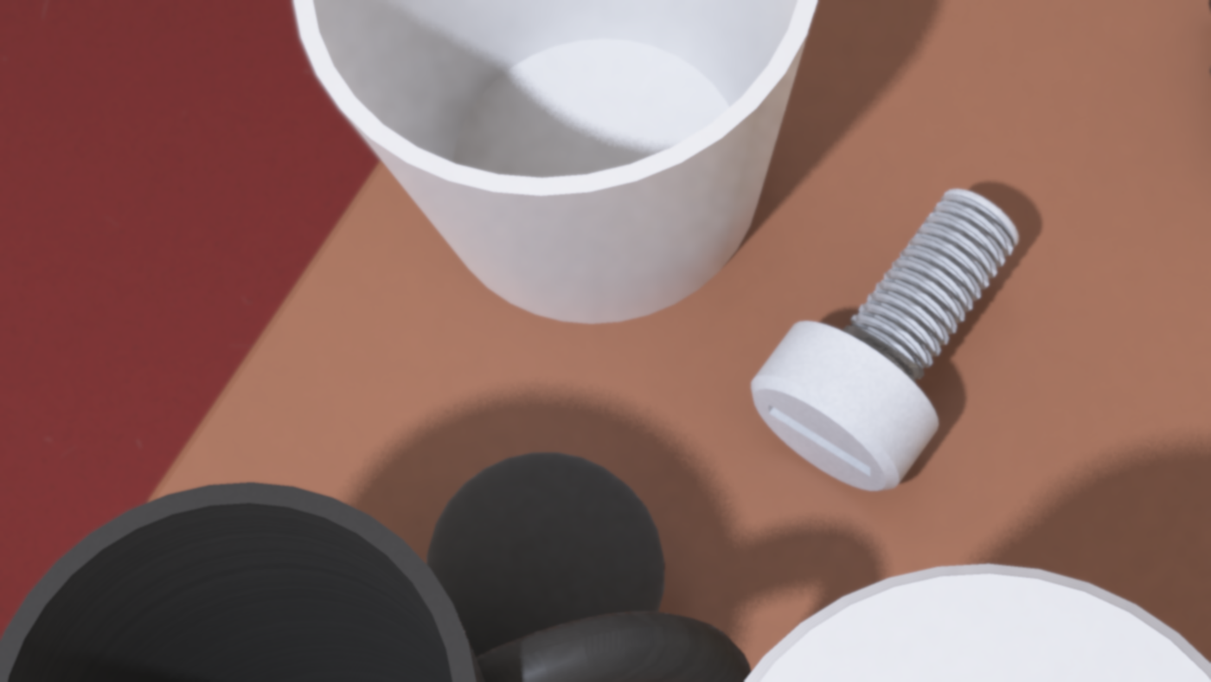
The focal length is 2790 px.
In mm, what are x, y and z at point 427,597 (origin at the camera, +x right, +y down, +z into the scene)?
(-23, 34, 366)

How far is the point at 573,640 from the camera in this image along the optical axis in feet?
1.239

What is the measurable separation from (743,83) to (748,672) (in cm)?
13.7

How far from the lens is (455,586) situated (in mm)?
451

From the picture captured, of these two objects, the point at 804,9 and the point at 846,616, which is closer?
the point at 846,616

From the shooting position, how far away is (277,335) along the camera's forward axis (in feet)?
1.672

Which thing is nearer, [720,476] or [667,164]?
[667,164]

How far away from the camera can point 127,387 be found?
4.730ft

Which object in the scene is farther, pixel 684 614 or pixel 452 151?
pixel 452 151

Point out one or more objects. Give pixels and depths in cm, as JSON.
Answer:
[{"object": "bolt", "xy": [883, 351], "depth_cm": 47.3}]

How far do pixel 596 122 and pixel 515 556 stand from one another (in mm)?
104

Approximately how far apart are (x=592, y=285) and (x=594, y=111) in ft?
0.164

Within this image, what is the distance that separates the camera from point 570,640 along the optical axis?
37.8 cm

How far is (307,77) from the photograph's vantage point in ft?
4.947

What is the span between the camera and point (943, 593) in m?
0.342

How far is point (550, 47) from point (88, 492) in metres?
0.939

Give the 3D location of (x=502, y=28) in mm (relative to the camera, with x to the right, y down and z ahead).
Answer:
(-19, -57, 514)

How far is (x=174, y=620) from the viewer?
404 millimetres
